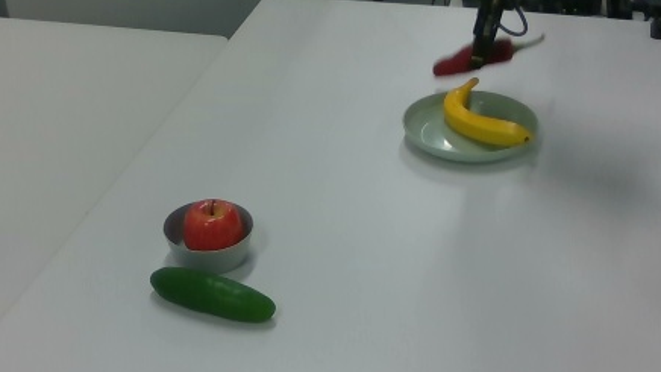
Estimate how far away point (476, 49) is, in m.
1.409
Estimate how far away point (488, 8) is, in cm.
136.0
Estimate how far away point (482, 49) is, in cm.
140.9
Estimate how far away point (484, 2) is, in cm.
135.8
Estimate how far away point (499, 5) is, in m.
1.351
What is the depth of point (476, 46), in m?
1.392
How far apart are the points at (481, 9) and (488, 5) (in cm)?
3.3
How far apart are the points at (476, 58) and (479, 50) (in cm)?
3.2
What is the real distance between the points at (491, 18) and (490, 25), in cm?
1.1
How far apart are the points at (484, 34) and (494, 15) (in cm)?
3.2
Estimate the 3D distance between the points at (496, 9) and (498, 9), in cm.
0.2
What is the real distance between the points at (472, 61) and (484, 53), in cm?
4.9
